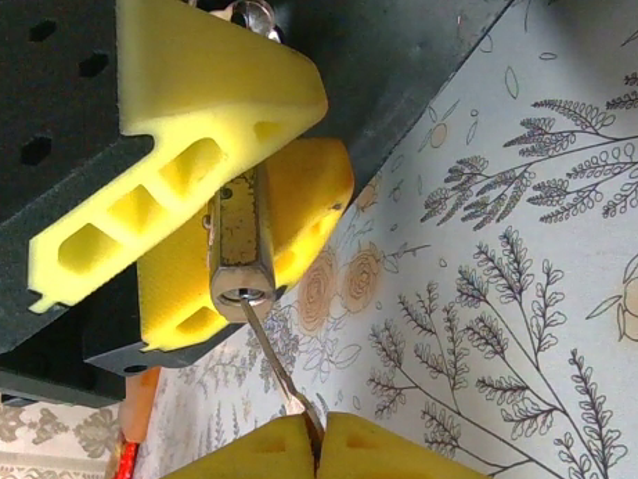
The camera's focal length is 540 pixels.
Input: How far apart are the spot at (450, 112) and the spot at (490, 223) in real space, point to point in mm?
Output: 52 millimetres.
Input: How far apart are the spot at (72, 194) and the spot at (60, 460) in real space, point to point in mm?
Output: 775 millimetres.
Input: How far apart are the spot at (263, 431) and the spot at (110, 241) in real space, point to point in mm?
Output: 43 millimetres.
Input: Which is closer to where the photo was taken from, the spot at (38, 121) or the spot at (60, 460)?
Output: The spot at (38, 121).
Input: What's the depth of the spot at (72, 194) in this frame in mm?
Output: 83 millimetres.
Input: Find the distance between the spot at (263, 431) and the camera. Answer in mm.
Output: 83 millimetres.
